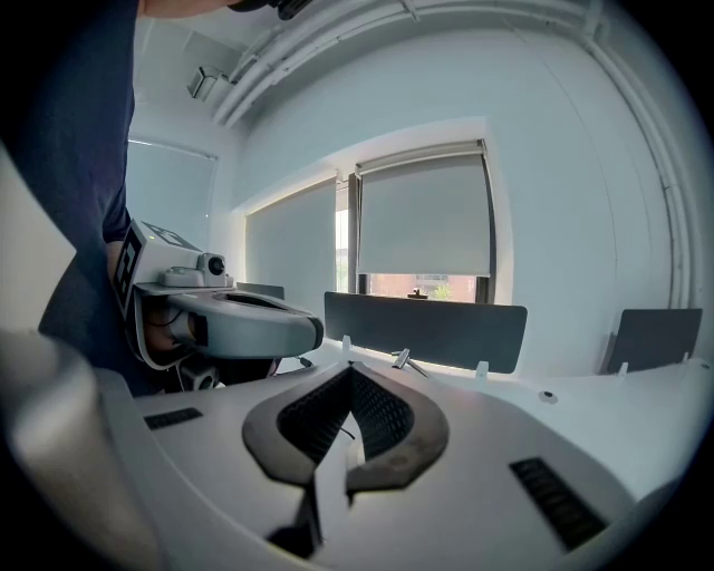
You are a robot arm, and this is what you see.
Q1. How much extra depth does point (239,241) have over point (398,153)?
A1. 84.3 cm farther.

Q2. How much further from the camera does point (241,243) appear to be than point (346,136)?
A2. It's 89.9 cm farther away.

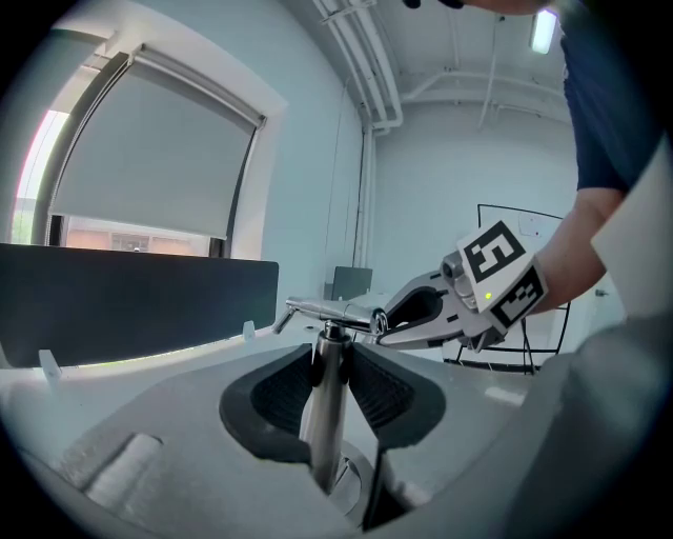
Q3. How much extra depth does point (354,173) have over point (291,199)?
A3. 70.1 cm farther.

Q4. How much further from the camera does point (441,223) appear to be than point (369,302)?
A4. It's 30.3 cm farther away.

